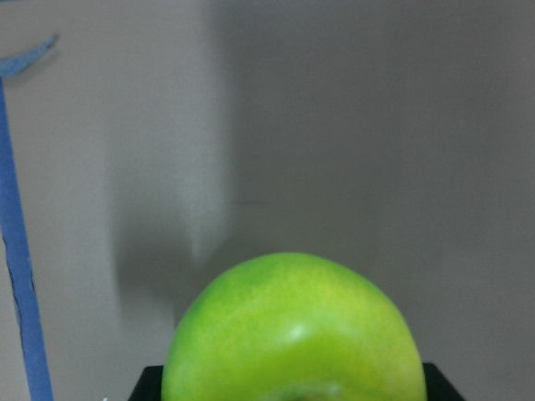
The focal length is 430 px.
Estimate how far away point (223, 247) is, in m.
0.170
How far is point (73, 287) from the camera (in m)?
0.172
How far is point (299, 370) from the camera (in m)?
0.119
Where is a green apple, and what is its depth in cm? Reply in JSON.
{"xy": [291, 351], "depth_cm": 11.9}
